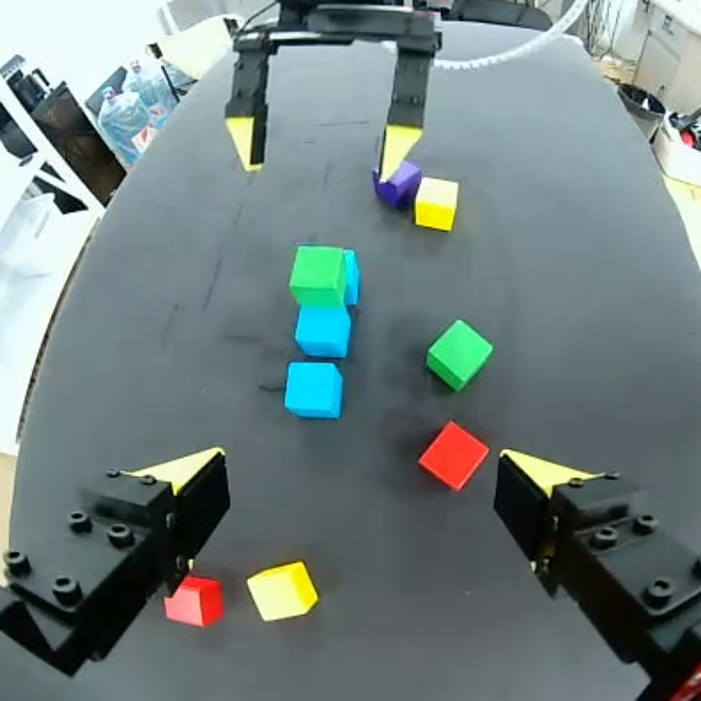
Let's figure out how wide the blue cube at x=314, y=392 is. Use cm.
Approximately 3.5cm.
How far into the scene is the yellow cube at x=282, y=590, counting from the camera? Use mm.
Approximately 174mm.
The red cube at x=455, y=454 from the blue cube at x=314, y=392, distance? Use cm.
Approximately 9.4cm.
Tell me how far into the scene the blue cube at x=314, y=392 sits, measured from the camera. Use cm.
Approximately 22.7cm.
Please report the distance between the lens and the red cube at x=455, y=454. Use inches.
Approximately 7.9in.
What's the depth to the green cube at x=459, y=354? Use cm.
Approximately 22.6cm.
